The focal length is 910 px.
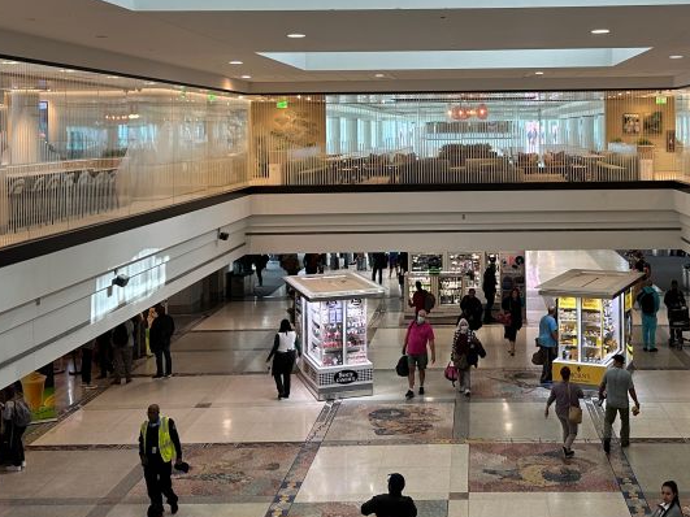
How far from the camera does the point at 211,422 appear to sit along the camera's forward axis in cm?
1609

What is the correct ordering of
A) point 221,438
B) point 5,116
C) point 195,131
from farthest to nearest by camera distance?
point 195,131
point 221,438
point 5,116

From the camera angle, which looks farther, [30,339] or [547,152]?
[547,152]

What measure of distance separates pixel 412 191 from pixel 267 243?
389 centimetres

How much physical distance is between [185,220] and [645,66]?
966 centimetres

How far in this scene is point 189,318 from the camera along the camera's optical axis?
26.0 metres

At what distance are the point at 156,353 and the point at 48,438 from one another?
13.3ft

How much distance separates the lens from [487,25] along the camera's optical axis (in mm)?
9754

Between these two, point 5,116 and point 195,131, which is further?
point 195,131

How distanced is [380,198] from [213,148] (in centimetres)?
421

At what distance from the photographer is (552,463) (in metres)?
13.2

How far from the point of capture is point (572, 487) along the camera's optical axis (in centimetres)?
1222

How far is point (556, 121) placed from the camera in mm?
22499

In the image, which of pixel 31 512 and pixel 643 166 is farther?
pixel 643 166

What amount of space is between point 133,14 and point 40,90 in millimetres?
4194

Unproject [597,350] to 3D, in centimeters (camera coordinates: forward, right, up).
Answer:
(1742, 486, -176)

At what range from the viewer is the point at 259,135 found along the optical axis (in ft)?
77.2

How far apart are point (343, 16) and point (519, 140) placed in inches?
562

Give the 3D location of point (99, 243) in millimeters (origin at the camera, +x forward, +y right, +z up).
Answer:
(13766, -3496, 256)

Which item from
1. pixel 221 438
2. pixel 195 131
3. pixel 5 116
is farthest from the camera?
pixel 195 131

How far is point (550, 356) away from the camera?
1702cm

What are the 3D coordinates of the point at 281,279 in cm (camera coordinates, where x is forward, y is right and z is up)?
(3227, -212, -68)

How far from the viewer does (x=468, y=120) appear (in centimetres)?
2275
